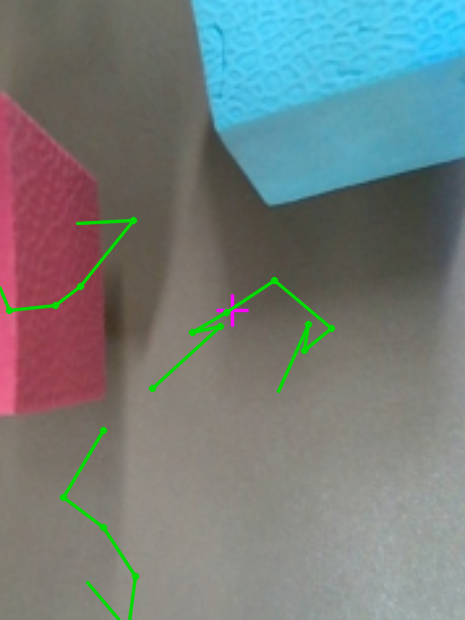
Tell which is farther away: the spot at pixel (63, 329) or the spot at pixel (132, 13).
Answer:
the spot at pixel (132, 13)
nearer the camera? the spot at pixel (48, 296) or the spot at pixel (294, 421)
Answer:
the spot at pixel (48, 296)
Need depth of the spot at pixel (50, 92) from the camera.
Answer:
~0.215 m
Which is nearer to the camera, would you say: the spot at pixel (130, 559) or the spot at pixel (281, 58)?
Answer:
the spot at pixel (281, 58)
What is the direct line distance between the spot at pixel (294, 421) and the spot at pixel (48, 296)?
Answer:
~0.088 m
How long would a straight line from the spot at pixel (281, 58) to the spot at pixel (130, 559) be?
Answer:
~0.147 m
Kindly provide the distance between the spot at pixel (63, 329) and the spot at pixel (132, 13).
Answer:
~0.130 m
